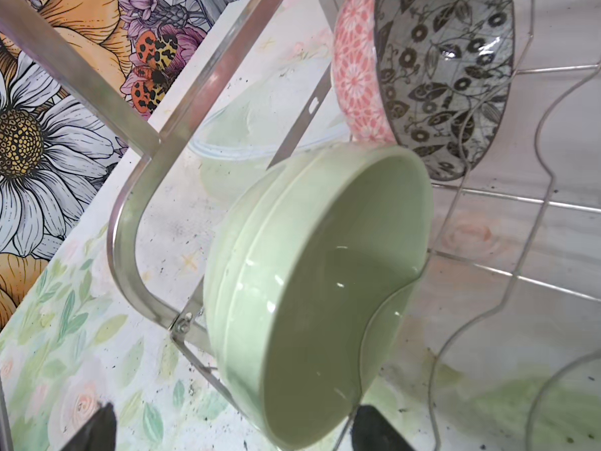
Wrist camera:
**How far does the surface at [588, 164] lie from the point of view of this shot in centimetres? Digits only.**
22.7

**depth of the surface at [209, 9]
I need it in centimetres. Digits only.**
67.6

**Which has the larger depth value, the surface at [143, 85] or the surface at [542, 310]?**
surface at [143, 85]

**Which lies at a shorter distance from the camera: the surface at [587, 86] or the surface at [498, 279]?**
surface at [498, 279]

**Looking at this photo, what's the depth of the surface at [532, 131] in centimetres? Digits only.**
25.1

